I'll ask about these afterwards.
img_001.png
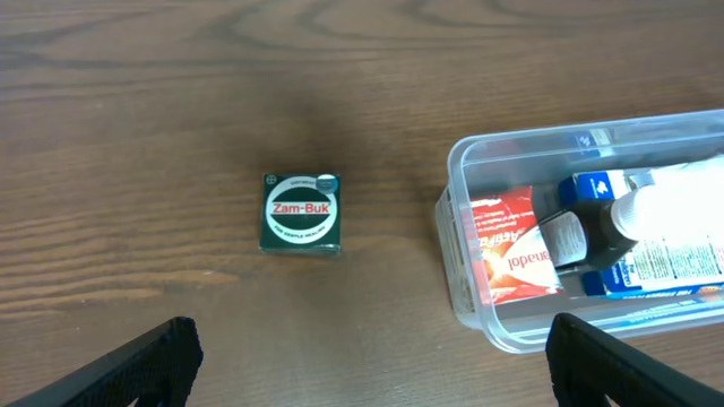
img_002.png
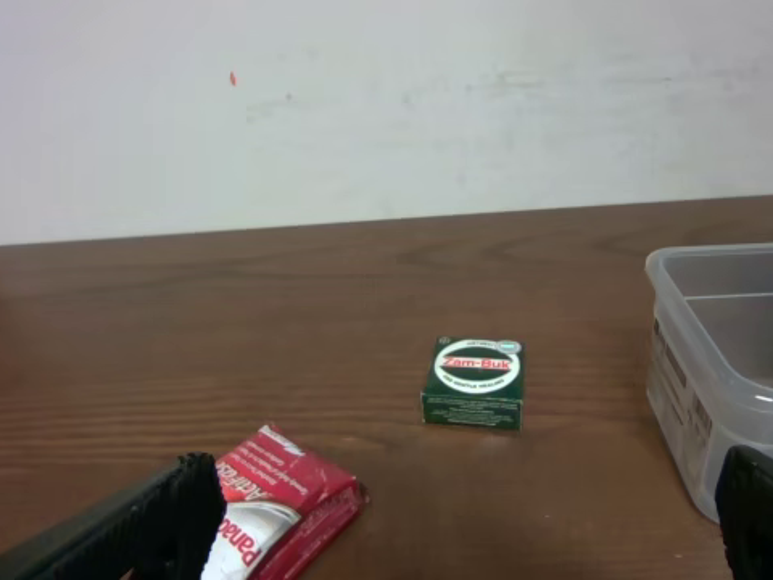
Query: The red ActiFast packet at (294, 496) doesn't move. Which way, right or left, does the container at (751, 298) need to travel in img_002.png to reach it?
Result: left
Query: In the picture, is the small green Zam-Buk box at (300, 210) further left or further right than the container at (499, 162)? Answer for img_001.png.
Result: left
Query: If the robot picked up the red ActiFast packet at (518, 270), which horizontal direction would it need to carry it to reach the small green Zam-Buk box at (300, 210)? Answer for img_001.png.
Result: left
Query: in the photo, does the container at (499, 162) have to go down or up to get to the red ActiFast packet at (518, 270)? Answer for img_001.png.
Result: down
